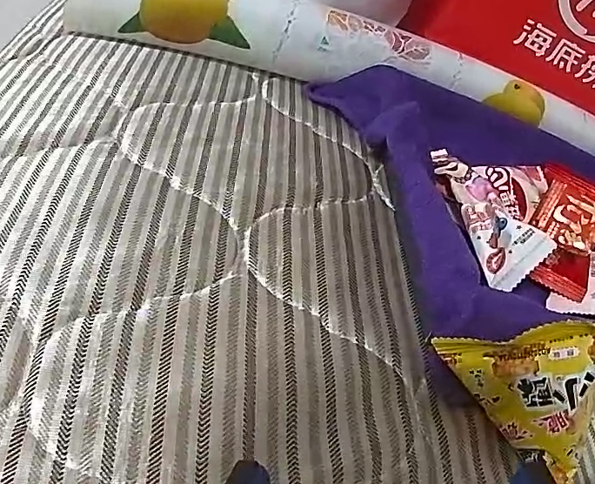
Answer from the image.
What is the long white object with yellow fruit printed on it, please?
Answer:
It appears to be a roll of printed sheet material.
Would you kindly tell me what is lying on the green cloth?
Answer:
The cloth is purple; wrapped snacks are on it.
What is the depth value of the yellow bag at (538,393)? Roughly is fine.
Answer:
18 cm
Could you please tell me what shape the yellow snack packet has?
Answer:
The yellow snack packet looks roughly triangular, tapering towards the bottom.
Distance from camera: which is greater, the spot at (117,188) or the spot at (136,458)?
Answer:
the spot at (117,188)
